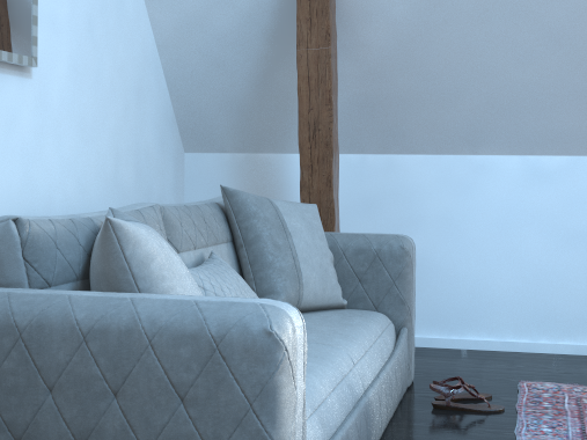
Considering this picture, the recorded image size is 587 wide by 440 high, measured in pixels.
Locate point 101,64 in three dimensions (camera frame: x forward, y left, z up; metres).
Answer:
(4.26, 0.80, 0.65)

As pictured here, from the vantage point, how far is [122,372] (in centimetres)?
202

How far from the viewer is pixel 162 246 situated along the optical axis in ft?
7.79

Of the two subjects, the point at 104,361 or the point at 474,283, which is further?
the point at 474,283

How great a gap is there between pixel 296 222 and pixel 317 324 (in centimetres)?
50

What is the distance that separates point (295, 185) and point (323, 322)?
5.54 ft

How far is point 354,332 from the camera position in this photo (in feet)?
11.4

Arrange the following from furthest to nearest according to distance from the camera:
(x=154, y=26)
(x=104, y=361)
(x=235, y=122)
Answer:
1. (x=235, y=122)
2. (x=154, y=26)
3. (x=104, y=361)

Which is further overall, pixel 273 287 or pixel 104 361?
pixel 273 287

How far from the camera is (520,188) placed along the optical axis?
496cm

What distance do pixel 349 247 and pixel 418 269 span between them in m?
1.06

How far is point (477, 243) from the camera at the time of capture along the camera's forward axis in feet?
16.5

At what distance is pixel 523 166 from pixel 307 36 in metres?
1.29

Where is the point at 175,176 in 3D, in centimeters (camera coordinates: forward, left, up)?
(520, 60, 22)

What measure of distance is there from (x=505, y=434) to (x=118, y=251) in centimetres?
173

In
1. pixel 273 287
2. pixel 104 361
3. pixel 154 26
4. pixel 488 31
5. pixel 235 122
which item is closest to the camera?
pixel 104 361

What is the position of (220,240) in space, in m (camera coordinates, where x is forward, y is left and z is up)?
(3.70, 0.26, -0.07)

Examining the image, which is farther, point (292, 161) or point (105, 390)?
point (292, 161)

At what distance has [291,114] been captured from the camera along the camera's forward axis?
16.5ft

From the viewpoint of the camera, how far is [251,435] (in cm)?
197

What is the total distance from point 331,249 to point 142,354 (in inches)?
85.9

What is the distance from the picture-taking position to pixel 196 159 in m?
5.32

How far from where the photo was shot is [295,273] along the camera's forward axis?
3.76m
